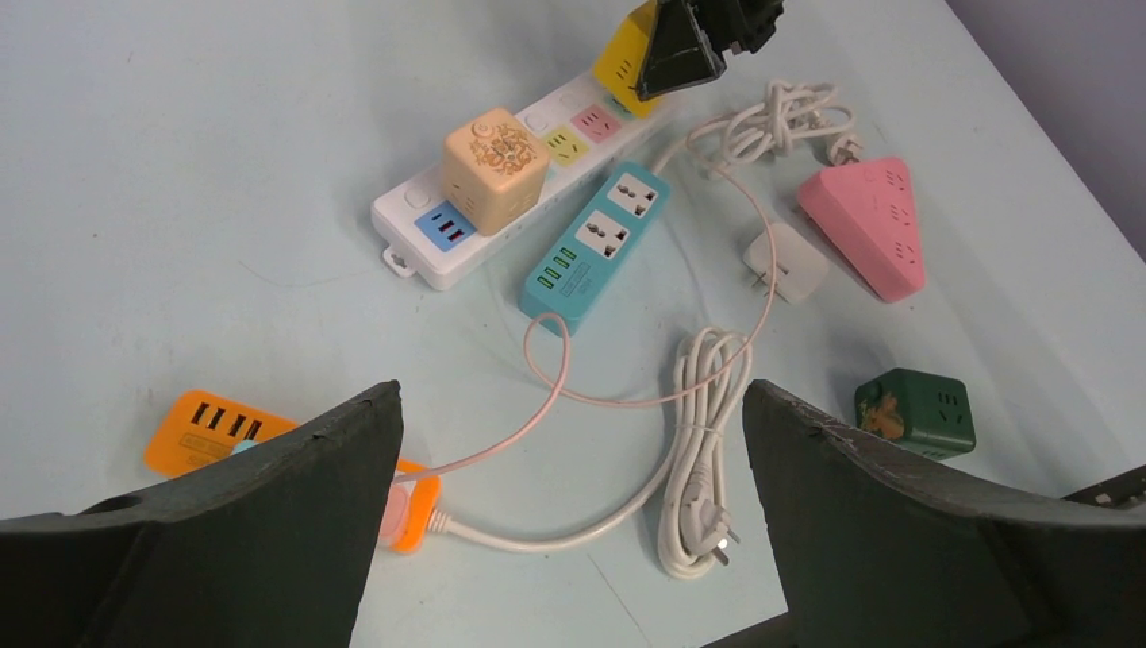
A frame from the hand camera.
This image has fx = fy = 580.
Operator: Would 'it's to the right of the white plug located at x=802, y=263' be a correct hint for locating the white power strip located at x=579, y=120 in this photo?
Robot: no
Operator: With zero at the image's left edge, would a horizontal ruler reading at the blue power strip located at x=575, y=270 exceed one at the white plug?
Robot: no
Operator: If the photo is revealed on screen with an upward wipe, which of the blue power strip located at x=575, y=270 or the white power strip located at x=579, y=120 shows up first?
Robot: the blue power strip
